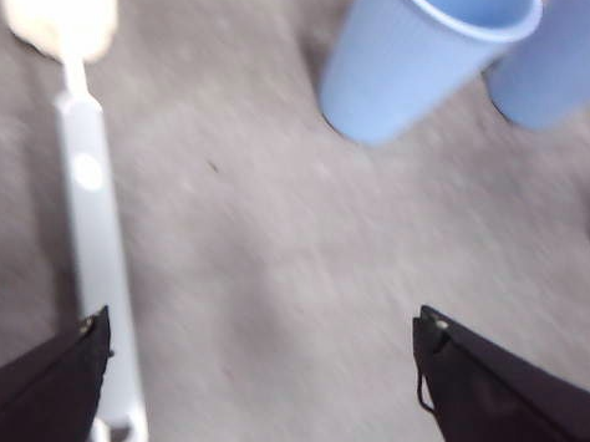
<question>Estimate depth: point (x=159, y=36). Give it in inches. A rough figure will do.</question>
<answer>Roughly 13 in.</answer>
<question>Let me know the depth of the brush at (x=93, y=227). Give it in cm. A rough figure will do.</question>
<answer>Looks like 24 cm.</answer>
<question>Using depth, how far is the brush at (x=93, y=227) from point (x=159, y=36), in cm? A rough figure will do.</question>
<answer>Best guess: 14 cm.</answer>
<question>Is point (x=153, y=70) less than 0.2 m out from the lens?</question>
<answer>No</answer>
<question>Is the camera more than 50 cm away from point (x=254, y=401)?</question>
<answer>No</answer>
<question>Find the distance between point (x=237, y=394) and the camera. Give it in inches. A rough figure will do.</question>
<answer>It's 10 in away.</answer>
